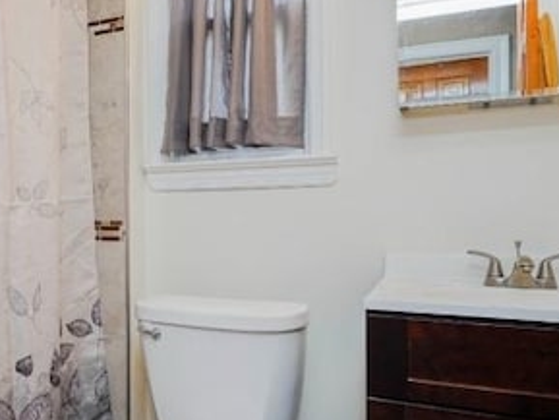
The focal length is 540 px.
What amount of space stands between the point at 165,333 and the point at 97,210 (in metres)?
0.50

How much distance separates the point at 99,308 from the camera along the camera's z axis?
160 centimetres

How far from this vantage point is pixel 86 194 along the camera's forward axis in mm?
1575

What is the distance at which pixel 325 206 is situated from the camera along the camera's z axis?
163 centimetres

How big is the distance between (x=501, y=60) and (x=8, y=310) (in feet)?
4.60

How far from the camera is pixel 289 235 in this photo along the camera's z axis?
5.42 ft

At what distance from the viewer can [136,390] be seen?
1715mm

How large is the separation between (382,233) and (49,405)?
104cm

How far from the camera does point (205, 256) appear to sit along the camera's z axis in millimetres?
1709

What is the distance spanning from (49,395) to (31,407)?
0.07m

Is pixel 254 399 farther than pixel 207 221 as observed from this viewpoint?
No

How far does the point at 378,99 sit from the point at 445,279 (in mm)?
516

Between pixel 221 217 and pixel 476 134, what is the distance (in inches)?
28.7

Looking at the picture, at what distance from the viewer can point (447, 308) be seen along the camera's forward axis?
118 cm

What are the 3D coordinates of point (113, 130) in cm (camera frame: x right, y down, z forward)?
(-54, -26, 167)

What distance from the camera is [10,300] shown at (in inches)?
50.4

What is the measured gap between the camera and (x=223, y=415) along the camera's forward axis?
1409 mm

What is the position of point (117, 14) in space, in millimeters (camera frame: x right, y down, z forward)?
(-526, -633, 1658)

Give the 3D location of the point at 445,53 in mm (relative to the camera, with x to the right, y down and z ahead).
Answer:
(409, -408, 1530)

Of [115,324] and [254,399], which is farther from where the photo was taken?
[115,324]
